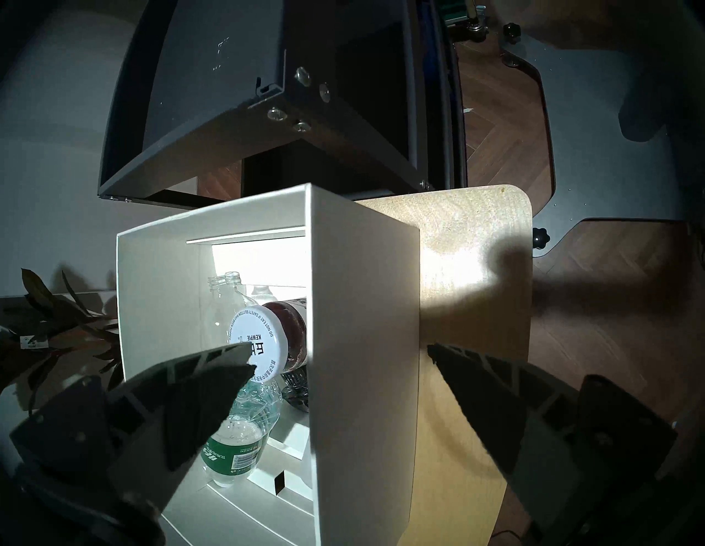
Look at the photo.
Could you tell me how far apart the white-lidded jar at x=258, y=344 and the surface at x=490, y=293 really are? In cm, please. -> 17.3 centimetres
Tell me the distance from the viewpoint to the surface at x=299, y=467. In cm, please. -> 26.8 centimetres
So how far away from us is the surface at x=253, y=167 in this picture? In cm, please. -> 51.2 centimetres
which is deeper the surface at x=490, y=293 or the surface at x=471, y=69 -> The surface at x=471, y=69
In this image, is the white-lidded jar at x=258, y=344 over 40 centimetres away from the camera? -> No
Give me the depth of the surface at x=521, y=285. In cm, please. -> 18.3 centimetres
What's the distance to the surface at x=518, y=108 from the camera position? In cm, please. -> 78.0 centimetres
